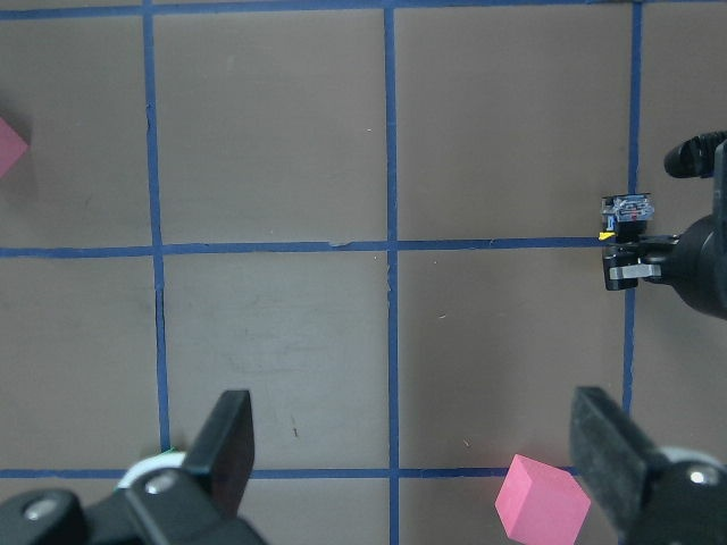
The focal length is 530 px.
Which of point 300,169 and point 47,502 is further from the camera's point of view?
point 300,169

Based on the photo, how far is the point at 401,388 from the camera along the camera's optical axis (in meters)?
0.544

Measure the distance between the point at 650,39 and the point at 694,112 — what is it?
0.084 meters

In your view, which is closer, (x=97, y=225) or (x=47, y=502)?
(x=47, y=502)

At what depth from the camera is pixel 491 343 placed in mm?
539

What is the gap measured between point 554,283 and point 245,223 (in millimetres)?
316

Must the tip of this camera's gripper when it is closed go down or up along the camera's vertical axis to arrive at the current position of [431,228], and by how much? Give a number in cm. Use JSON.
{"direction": "up", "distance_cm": 8.1}

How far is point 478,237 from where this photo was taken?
53.1 centimetres

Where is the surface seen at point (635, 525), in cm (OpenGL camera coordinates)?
(4.0, -3.9, -8.1)

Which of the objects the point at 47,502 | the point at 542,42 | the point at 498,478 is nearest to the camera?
the point at 47,502

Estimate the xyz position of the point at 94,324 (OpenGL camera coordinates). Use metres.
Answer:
(-0.284, -0.055, -0.543)

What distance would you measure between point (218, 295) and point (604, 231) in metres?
0.386

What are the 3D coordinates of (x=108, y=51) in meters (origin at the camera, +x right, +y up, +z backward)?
(-0.261, 0.216, -0.522)

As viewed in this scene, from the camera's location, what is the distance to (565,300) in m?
0.534

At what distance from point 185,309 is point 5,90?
0.924 feet

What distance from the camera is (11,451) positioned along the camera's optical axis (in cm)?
55.4

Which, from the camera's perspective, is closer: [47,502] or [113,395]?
[47,502]

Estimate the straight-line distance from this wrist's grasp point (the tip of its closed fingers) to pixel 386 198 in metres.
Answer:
0.386

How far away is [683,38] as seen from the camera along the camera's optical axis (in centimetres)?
51.3

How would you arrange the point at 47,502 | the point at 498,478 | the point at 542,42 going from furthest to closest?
the point at 498,478, the point at 542,42, the point at 47,502

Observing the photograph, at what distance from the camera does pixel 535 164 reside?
52.5 cm

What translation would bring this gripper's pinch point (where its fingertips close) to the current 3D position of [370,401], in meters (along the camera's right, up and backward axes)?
(-0.013, -0.095, -0.386)

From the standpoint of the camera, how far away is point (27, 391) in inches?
21.62

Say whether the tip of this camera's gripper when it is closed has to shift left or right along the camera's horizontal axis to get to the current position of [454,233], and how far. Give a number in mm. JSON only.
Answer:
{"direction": "right", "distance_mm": 71}

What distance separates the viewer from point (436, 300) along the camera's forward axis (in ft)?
1.759

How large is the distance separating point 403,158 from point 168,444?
1.249 feet

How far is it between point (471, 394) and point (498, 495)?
11.1 centimetres
